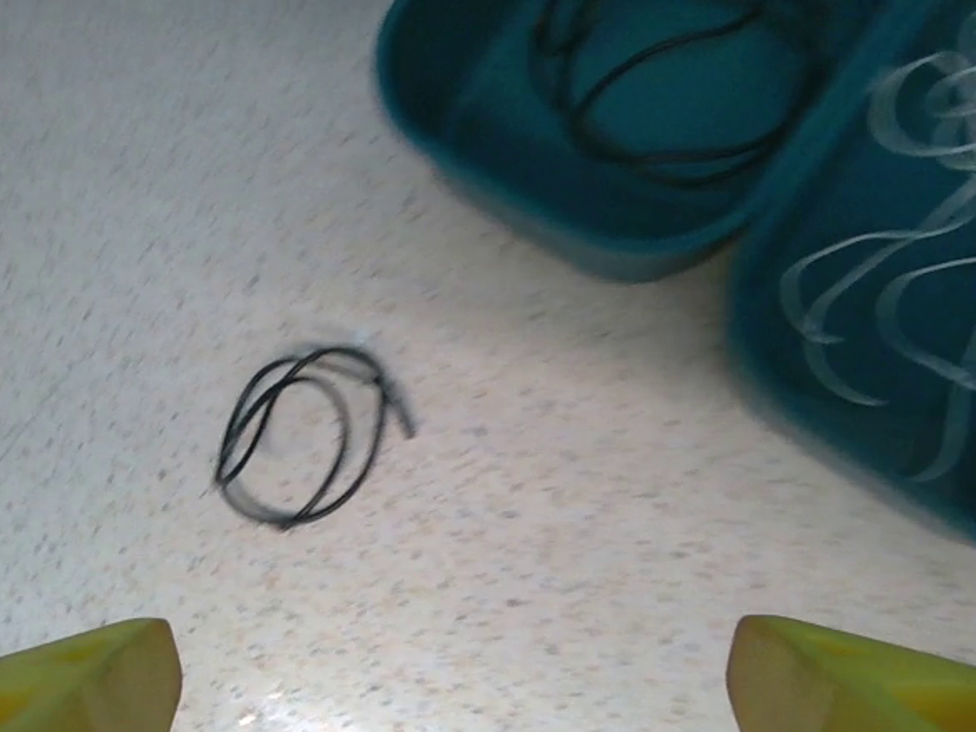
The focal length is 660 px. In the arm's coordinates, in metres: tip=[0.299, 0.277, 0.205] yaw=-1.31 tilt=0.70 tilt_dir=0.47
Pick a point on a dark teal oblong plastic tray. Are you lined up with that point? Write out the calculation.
Dark teal oblong plastic tray: at (461, 92)
Going straight down, the gripper lands at: (530, 589)
Error right in the picture ≈ -0.024 m
Error up in the picture ≈ 0.229 m
Picture right, in the arm's axes = (cos(yaw), sin(yaw)) = (cos(-1.31), sin(-1.31)) = (0.258, -0.966)
Picture up, in the arm's axes = (-sin(yaw), cos(yaw)) = (0.966, 0.258)
Move = error right × picture right + error up × picture up = -0.024 × (0.258, -0.966) + 0.229 × (0.966, 0.258) = (0.215, 0.082) m
Goal = tip + move = (0.299, 0.277) + (0.215, 0.082) = (0.514, 0.359) m
Length of the move = √(0.215² + 0.082²) = 0.230 m
Lined up (within 0.02 m)? 0.230 ≥ 0.02, so no
